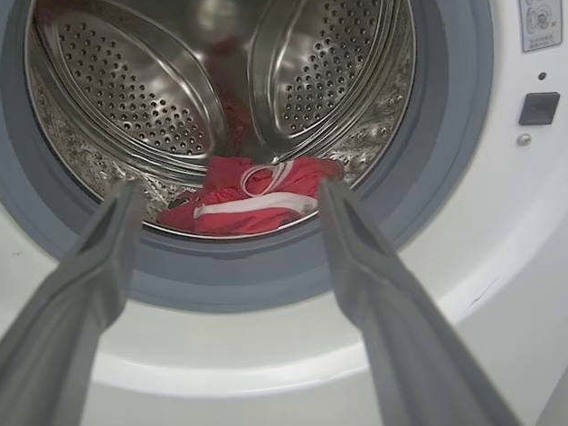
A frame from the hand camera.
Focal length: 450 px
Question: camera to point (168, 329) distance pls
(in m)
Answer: 0.376

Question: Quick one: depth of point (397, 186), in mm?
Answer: 346

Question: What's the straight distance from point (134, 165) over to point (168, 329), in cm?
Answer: 36.2

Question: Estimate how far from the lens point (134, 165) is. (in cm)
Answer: 66.6

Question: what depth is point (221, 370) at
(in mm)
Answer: 405

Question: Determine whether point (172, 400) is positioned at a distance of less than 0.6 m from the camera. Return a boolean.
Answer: true

